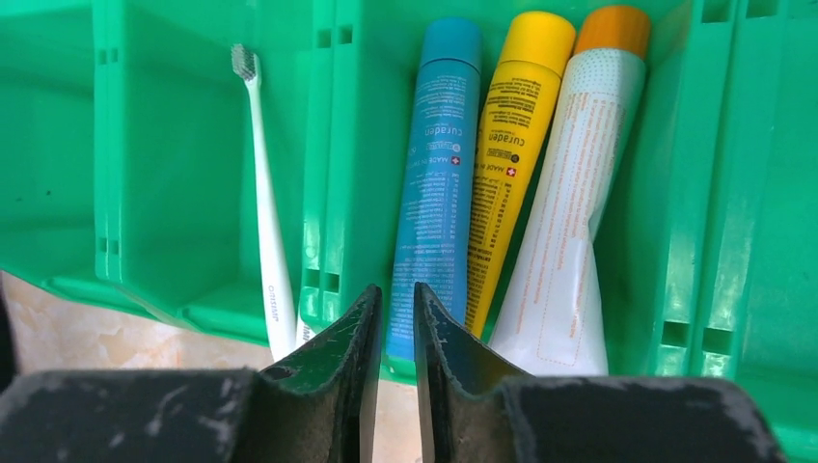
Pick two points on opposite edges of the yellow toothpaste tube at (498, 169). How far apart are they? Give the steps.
Real span ≈ 2.4 cm
Opposite edges: (475, 163), (530, 179)
Apparent span = sqrt((530 - 475)^2 + (179 - 163)^2) = 57 px
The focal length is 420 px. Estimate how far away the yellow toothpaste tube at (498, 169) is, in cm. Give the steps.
Depth = focal length * real span / apparent span = 420 * 2.4 / 57 = 17.7 cm
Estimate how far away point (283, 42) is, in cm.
24.1
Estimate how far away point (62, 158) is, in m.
0.275
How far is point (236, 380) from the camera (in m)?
0.034
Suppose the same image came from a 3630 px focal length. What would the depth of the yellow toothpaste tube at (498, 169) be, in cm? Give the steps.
Depth = focal length * real span / apparent span = 3630 * 2.4 / 57 = 152.8 cm
